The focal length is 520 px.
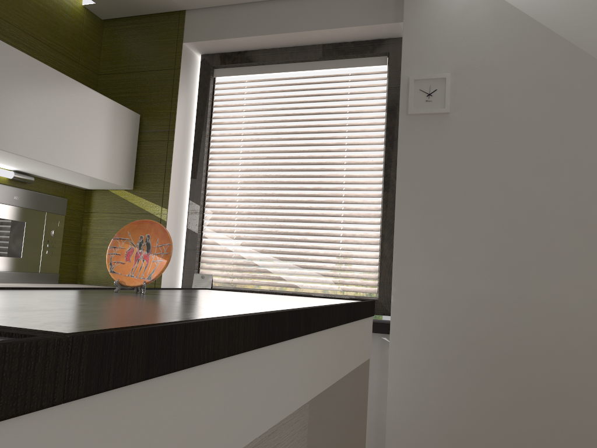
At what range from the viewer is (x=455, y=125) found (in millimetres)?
2298

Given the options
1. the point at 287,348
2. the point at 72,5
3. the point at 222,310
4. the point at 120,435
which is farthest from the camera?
the point at 72,5

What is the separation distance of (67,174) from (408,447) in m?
2.02

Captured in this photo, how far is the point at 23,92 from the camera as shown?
2172mm

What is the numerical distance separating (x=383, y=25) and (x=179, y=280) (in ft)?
5.78

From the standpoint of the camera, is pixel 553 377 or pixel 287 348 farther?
pixel 553 377

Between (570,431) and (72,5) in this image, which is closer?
(570,431)

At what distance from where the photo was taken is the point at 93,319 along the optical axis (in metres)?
0.61

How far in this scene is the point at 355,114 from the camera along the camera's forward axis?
14.3m

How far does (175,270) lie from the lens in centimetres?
293

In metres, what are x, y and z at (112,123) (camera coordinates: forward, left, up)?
(2.71, 0.98, 0.53)

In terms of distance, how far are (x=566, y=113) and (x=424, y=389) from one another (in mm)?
1309

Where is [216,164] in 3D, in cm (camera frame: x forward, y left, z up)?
(299, 47, 34)

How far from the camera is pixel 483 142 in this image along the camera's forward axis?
7.39 ft

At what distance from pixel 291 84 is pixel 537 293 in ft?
5.49

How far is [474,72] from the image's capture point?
2.30 m

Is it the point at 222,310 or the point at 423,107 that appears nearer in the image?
the point at 222,310

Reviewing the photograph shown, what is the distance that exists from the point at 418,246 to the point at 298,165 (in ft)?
36.2

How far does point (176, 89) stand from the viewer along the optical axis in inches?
114

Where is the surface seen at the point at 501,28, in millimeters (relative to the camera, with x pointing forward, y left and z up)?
(2287, -899, 865)

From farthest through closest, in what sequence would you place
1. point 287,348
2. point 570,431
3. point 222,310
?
point 570,431 → point 287,348 → point 222,310

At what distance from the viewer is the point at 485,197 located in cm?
222

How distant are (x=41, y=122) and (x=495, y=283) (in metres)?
2.08
